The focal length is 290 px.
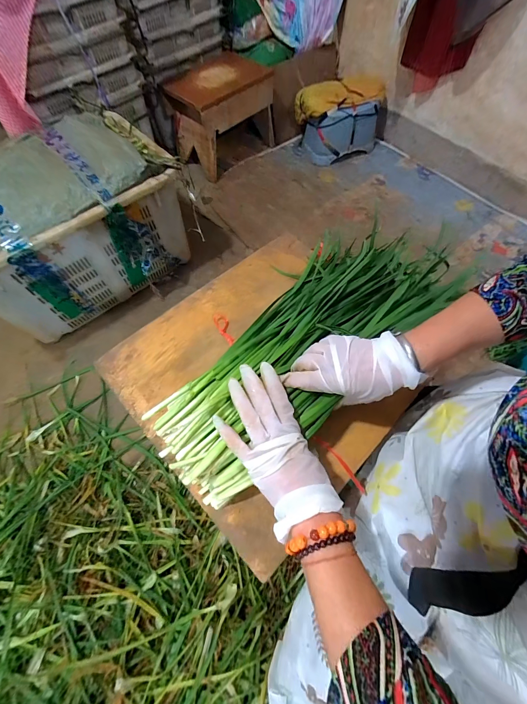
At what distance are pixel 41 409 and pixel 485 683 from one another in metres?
1.092

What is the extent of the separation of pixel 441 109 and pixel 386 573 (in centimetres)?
152.9

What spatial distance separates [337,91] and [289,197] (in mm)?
391

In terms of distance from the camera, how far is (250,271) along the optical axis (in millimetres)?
540

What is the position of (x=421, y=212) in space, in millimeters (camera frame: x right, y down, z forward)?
(658, -581, 1196)

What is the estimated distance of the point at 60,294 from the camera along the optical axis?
84.1cm

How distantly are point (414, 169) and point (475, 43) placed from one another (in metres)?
0.400

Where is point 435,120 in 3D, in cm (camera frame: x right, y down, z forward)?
(68.9, -92.8, 114.9)

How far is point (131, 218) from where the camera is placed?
0.805 m

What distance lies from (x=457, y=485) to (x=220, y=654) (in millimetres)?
601

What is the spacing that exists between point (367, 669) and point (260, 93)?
147.9cm

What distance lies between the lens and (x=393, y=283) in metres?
0.466

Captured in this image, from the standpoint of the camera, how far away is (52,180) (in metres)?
0.716

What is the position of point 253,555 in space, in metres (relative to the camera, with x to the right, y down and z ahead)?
(-0.012, 0.249, 0.351)

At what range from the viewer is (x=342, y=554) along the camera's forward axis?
0.234 metres

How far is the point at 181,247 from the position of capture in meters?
1.026

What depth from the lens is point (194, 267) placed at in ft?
3.609

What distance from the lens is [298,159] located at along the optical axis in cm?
133.0

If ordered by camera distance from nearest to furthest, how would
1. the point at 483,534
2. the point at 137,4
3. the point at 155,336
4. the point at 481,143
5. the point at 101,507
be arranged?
the point at 483,534
the point at 155,336
the point at 101,507
the point at 137,4
the point at 481,143

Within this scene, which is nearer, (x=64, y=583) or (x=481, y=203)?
(x=64, y=583)

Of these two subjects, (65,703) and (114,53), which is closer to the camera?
(65,703)

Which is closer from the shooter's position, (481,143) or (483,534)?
(483,534)

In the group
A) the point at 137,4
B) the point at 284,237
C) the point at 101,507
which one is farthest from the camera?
the point at 137,4
